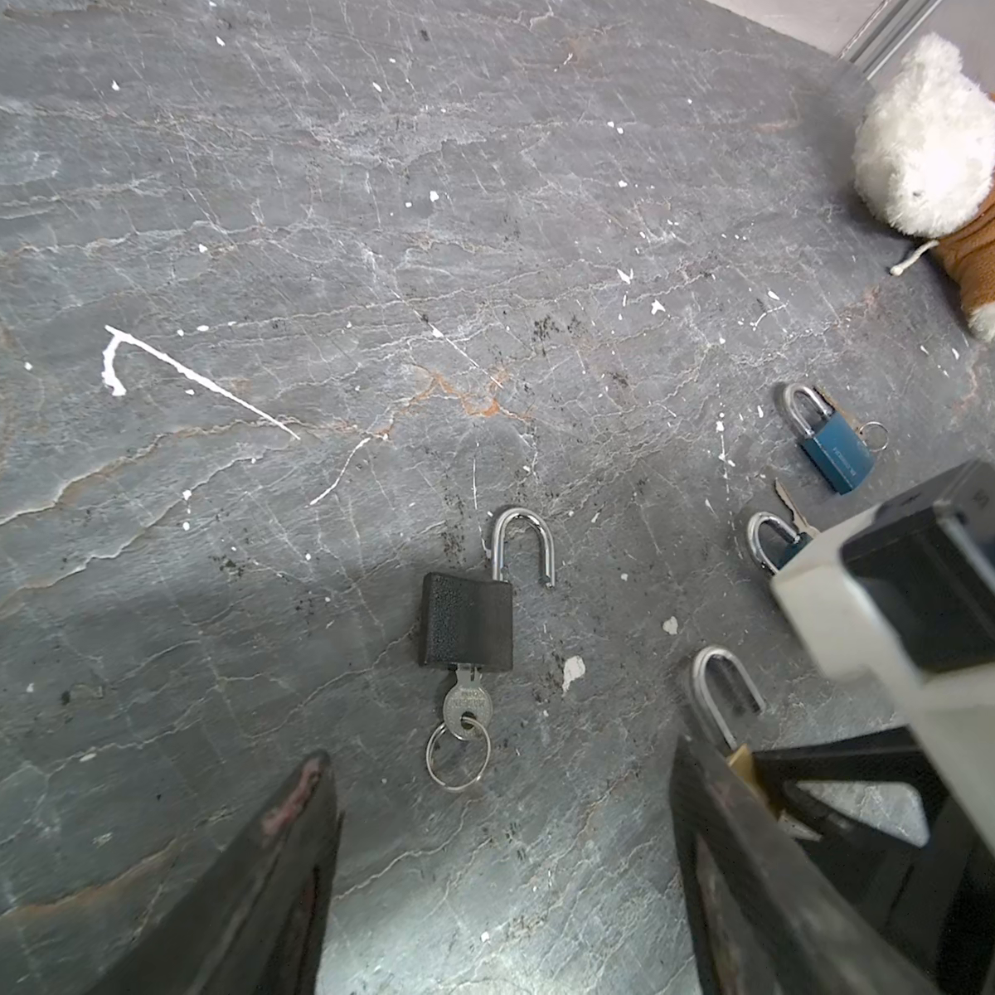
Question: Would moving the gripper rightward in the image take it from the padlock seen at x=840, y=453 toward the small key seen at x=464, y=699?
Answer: no

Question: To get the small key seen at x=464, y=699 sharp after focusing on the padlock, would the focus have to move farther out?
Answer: no

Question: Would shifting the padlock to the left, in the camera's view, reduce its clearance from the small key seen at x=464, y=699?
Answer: yes

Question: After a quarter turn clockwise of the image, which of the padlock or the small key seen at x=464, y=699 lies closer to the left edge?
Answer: the small key

